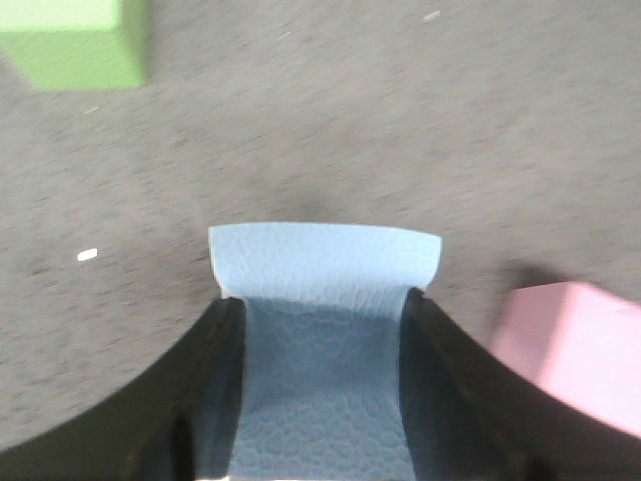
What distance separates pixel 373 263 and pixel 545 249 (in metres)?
0.219

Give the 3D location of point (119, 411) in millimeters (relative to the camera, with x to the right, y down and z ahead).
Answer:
(-29, 28, 72)

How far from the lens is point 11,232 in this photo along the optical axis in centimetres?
27.2

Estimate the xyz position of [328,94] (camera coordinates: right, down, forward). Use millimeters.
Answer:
(4, -78, 310)

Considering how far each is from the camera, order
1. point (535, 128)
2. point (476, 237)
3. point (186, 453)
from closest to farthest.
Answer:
point (186, 453) → point (476, 237) → point (535, 128)

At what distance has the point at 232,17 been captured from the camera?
0.314m

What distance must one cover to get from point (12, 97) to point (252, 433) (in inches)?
10.44

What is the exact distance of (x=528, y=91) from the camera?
0.326m

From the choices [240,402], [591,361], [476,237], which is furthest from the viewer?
[476,237]

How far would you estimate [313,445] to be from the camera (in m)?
0.118

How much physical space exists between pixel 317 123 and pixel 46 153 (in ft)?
0.519

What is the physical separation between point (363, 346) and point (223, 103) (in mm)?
218

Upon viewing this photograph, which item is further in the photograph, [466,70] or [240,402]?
[466,70]

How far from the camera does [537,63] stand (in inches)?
13.04

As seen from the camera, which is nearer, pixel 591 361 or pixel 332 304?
pixel 332 304

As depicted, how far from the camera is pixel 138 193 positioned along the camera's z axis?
28.4 centimetres

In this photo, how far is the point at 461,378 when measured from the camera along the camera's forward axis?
0.083m

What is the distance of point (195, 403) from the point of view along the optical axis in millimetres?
77

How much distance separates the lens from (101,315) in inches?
10.56

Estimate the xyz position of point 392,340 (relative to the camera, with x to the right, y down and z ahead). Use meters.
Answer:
(0.018, 0.031, 0.123)

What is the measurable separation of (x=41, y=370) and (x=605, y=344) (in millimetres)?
281

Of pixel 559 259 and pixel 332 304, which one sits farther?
pixel 559 259
